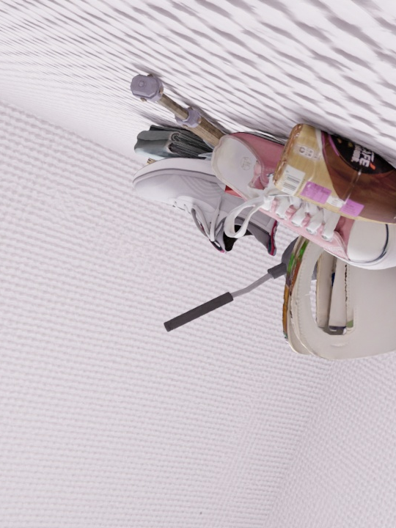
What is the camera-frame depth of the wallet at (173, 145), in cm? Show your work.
Edges: (133, 148), (212, 149)
True span parallel to the image plane ~ 12.1 cm
Apparent span = sqrt((212 - 133)**2 + (149 - 148)**2) = 79 px
Focal length ~ 670 px
Depth = focal length * true span / apparent span = 670 * 12.1 / 79 = 102.6 cm
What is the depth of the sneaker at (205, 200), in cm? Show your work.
Edges: (144, 166), (274, 255)
True span parallel to the image plane ~ 23.0 cm
Apparent span = sqrt((274 - 144)**2 + (255 - 166)**2) = 158 px
Depth = focal length * true span / apparent span = 670 * 23.0 / 158 = 97.5 cm
